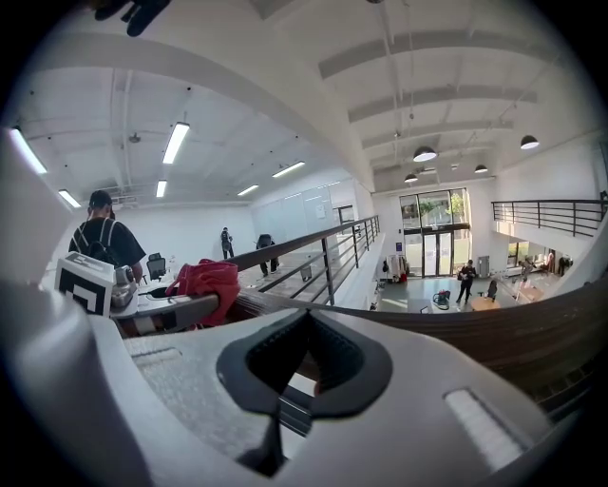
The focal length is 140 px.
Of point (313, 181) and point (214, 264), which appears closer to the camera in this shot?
point (214, 264)

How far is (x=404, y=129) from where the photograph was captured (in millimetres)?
3208

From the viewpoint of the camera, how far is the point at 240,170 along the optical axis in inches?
190.97

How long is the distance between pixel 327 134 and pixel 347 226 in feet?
4.369

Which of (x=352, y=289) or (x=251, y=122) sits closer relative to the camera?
(x=352, y=289)

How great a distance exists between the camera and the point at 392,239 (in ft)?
21.133

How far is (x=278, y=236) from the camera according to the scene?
5900 millimetres

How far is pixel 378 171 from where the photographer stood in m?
6.094

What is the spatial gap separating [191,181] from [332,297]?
20.332 feet

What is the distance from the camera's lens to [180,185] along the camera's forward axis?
13.268 feet

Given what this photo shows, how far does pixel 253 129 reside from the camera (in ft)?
9.503

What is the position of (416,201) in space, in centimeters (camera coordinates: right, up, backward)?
(510.5, 180.5, -573.1)

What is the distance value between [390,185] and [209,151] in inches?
283.48

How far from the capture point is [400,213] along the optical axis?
611.3 centimetres

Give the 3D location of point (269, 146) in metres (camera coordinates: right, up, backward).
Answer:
(-1.189, 2.792, -3.816)

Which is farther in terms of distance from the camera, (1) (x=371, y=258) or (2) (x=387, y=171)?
(2) (x=387, y=171)

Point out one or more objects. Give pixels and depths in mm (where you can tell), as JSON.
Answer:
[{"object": "cloth", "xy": [203, 283], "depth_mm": 148}, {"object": "handrail", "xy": [484, 328]}]

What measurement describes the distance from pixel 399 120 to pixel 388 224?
4641 mm
